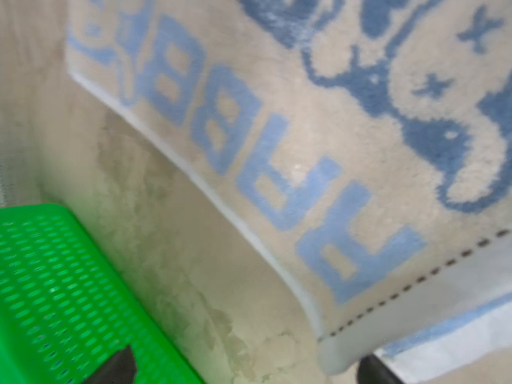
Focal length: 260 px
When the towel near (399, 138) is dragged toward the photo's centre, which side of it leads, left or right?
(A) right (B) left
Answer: B
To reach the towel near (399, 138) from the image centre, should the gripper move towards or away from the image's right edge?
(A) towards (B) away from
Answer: A
